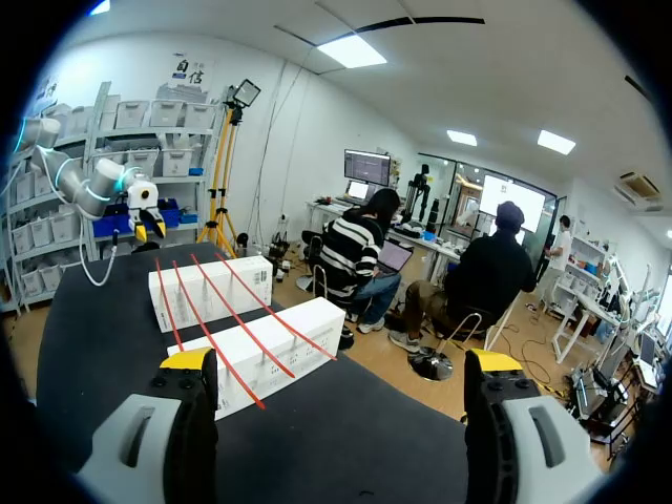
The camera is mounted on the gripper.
- Give the pixel coordinates of any blocks.
- <247, 376>
- Tell which is farther away: the surface at <428, 80> or the surface at <467, 139>.
- the surface at <467, 139>
